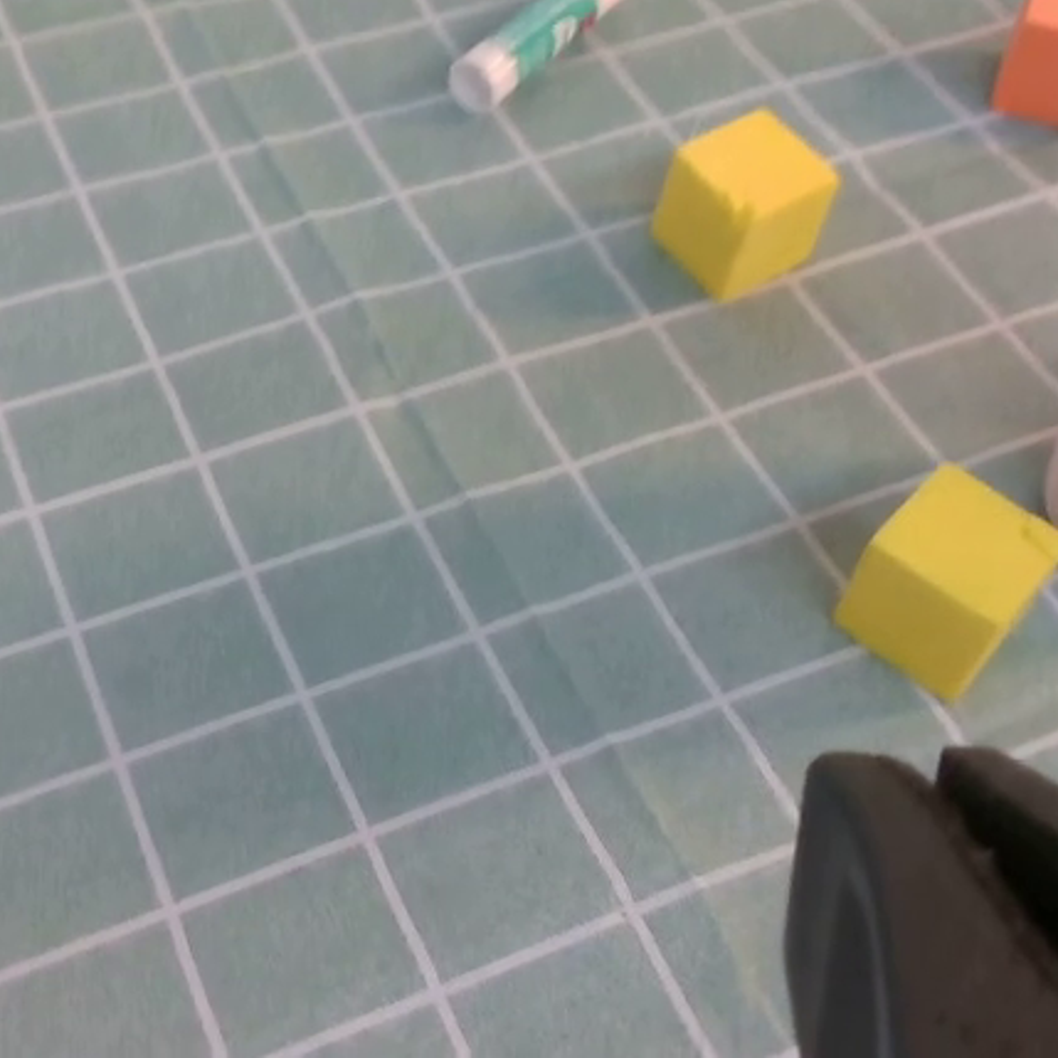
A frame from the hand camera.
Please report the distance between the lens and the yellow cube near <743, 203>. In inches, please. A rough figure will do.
17 in.
